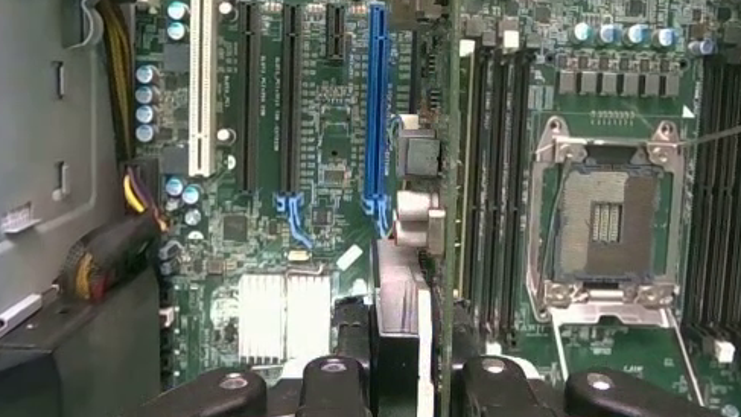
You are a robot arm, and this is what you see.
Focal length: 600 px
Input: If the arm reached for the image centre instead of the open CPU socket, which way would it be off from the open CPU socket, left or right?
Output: left
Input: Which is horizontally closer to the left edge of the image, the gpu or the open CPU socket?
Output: the gpu
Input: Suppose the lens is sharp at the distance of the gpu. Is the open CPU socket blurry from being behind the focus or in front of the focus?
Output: behind the focus
